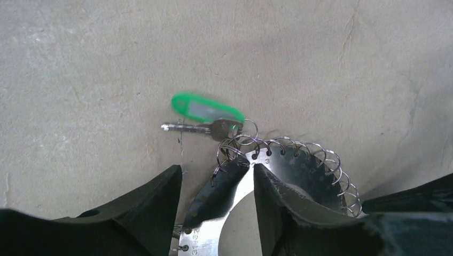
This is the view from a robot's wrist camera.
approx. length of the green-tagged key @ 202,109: 5.1cm
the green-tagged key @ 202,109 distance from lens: 15.8cm
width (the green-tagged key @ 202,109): 1.6cm
